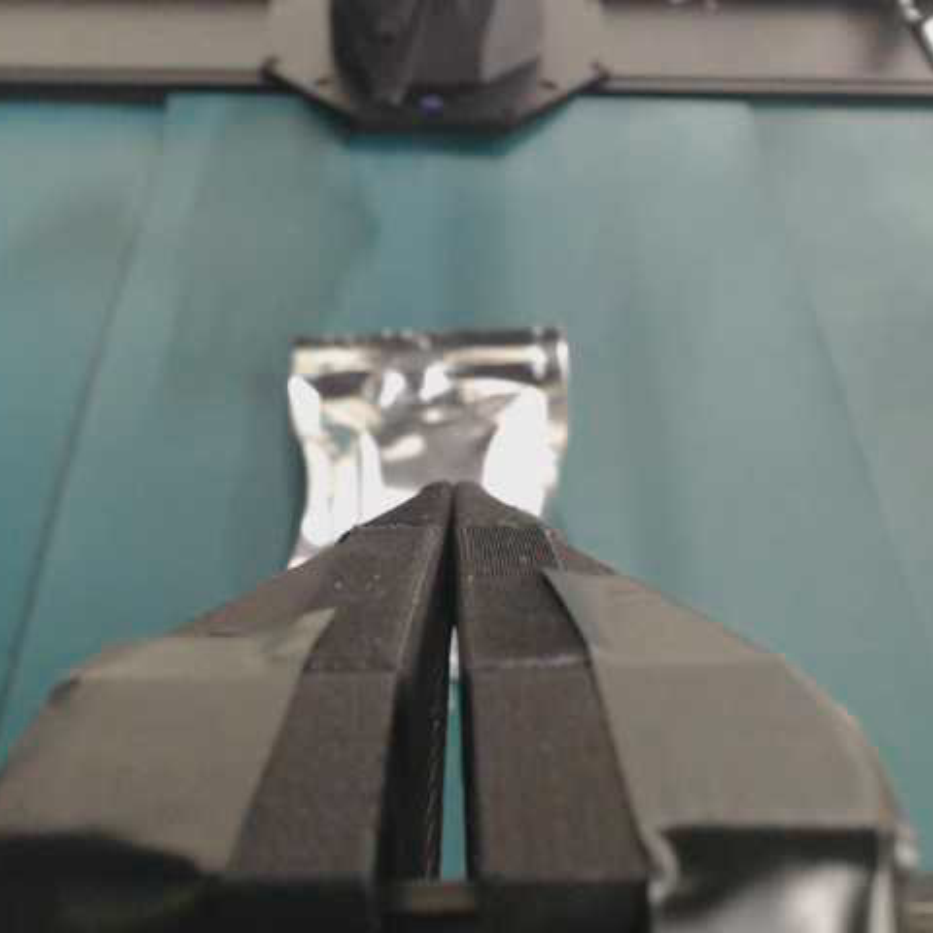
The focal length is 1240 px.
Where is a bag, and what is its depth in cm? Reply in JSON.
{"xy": [428, 418], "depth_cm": 56.8}
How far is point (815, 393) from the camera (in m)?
0.596
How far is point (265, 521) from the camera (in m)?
0.524
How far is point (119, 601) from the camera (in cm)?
49.2
